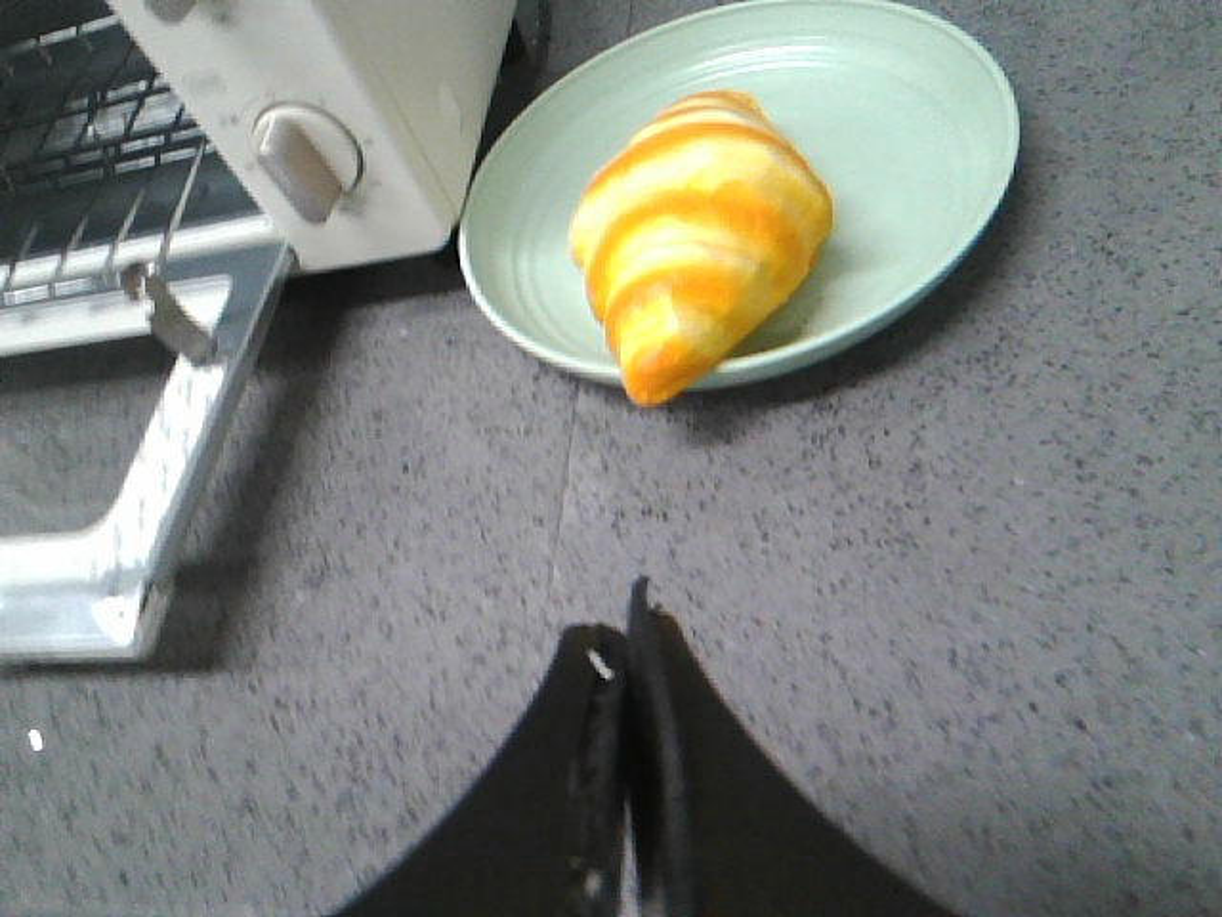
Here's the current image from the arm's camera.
Query: Direction check: does moving the pale green plate at x=898, y=106 to the bread mean going left or right in the image?
[A] left
[B] right
Result: A
Query: Quick check: is the bread less than 0.2 m wide?
[A] No
[B] Yes
Result: B
